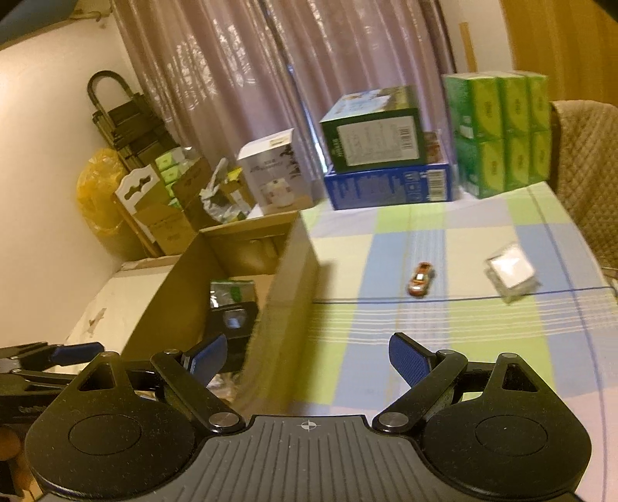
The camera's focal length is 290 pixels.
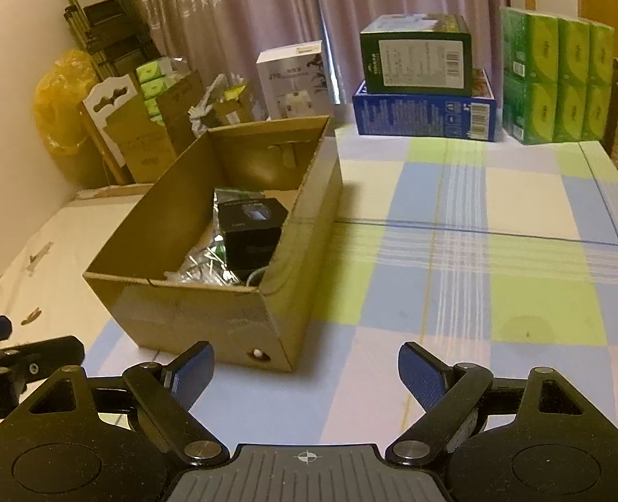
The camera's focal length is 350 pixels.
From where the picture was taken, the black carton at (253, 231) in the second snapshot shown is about 0.346 m away.
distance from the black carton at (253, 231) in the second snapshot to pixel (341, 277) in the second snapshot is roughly 0.140 m
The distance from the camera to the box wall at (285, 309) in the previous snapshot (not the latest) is 0.372 m.
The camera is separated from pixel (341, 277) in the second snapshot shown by 0.436 m.
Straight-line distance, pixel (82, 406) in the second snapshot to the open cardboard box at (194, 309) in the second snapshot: 0.245 m.
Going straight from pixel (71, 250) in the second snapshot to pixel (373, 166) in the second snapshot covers 1.166 m.
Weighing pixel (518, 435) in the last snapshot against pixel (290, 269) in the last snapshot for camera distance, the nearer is pixel (518, 435) in the last snapshot.
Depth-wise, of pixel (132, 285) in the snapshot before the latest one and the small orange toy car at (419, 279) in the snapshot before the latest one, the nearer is the small orange toy car at (419, 279) in the snapshot before the latest one.
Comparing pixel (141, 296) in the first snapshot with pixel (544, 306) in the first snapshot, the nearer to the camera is pixel (544, 306) in the first snapshot.
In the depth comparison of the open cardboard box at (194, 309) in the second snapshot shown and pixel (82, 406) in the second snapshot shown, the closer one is pixel (82, 406) in the second snapshot shown.
